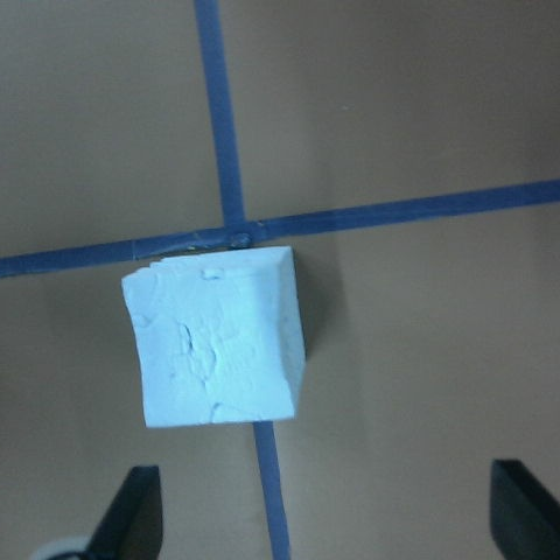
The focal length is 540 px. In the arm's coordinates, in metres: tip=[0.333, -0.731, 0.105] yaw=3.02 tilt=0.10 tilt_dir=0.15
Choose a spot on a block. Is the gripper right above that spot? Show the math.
Block: pixel (216, 317)
Going straight down, the gripper lands at: (329, 376)
Error right in the picture ≈ -0.040 m
Error up in the picture ≈ 0.040 m
Picture right, in the arm's axes = (cos(yaw), sin(yaw)) = (cos(3.02), sin(3.02)) = (-0.993, 0.121)
Picture up, in the arm's axes = (-sin(yaw), cos(yaw)) = (-0.121, -0.993)
Move = error right * picture right + error up * picture up = -0.040 * (-0.993, 0.121) + 0.040 * (-0.121, -0.993) = (0.035, -0.045) m
New position = tip + move = (0.333, -0.731) + (0.035, -0.045) = (0.368, -0.776) m
Length of the move = sqrt(0.035^2 + (-0.045)^2) = 0.057 m
Lined up (within 0.02 m)? 0.057 >= 0.02, so no
